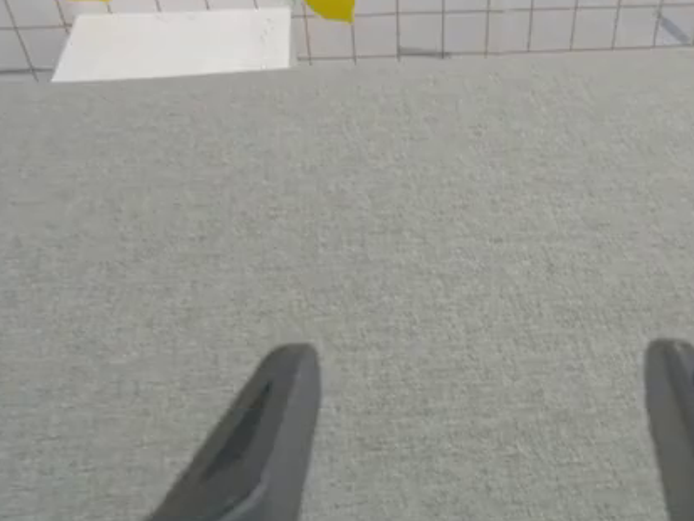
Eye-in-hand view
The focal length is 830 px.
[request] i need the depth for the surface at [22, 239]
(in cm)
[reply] 30.9 centimeters
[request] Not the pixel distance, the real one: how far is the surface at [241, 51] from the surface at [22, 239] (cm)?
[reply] 56.7 centimeters
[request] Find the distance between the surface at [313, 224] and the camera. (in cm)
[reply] 30.3 centimeters
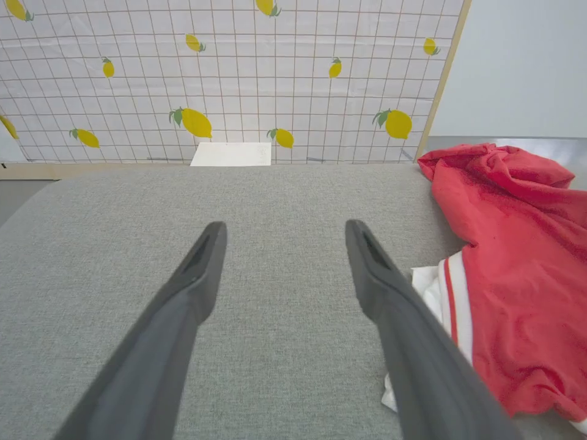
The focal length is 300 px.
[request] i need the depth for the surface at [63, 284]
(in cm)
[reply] 24.3 centimeters
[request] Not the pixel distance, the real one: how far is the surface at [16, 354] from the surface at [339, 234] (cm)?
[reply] 27.3 centimeters
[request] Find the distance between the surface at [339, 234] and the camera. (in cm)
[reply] 29.1 centimeters
